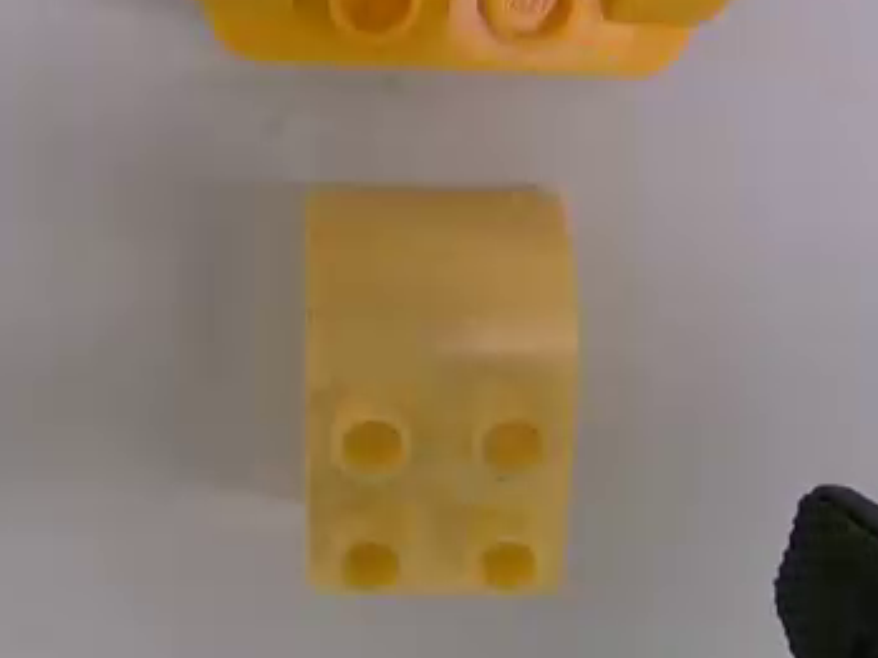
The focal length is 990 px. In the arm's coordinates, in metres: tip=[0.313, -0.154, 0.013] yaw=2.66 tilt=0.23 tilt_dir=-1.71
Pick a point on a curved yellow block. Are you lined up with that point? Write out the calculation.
Curved yellow block: at (445, 384)
Spot straight below the gripper: (334, 451)
Gap right in the picture ≈ 0.013 m
Gap up in the picture ≈ 0.008 m
Picture right, in the arm's axes = (cos(yaw), sin(yaw)) = (cos(2.66), sin(2.66)) = (-0.886, 0.463)
Picture up, in the arm's axes = (-sin(yaw), cos(yaw)) = (-0.463, -0.886)
Move = gap right × picture right + gap up × picture up = 0.013 × (-0.886, 0.463) + 0.008 × (-0.463, -0.886) = (-0.015, -0.001) m
New position = tip + move = (0.313, -0.154) + (-0.015, -0.001) = (0.298, -0.155) m
Distance to move = √((-0.015)² + (-0.001)²) = 0.015 m
Lined up (within 0.02 m)? 0.015 < 0.02, so yes
